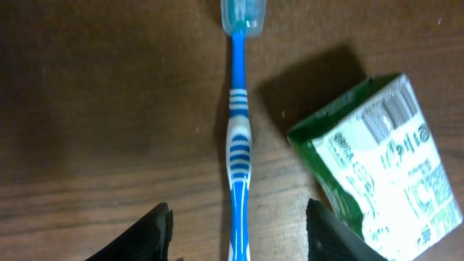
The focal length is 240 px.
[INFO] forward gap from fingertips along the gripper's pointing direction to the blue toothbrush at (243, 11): 5 cm
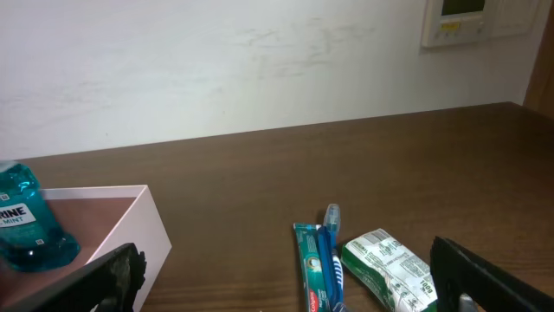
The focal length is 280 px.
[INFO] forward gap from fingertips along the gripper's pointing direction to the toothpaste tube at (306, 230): 19 cm
